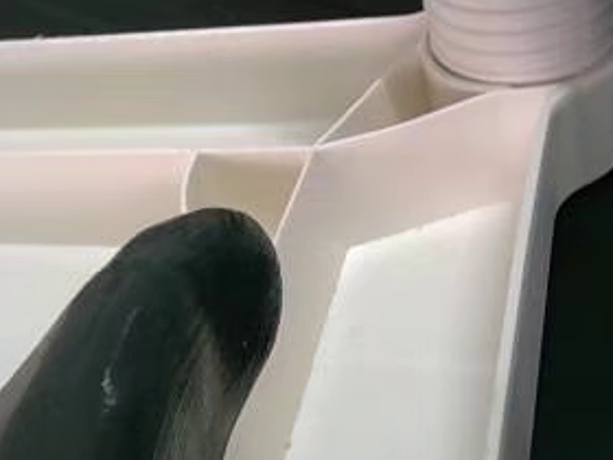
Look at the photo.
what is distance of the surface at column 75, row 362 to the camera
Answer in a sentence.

It's roughly 0.069 m from the lens.

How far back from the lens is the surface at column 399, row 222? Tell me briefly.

Around 0.211 m.

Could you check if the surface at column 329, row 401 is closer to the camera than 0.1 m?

no

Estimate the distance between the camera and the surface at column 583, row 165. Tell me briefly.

Close to 0.220 m.

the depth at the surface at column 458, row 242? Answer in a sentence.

It's roughly 0.205 m from the lens.

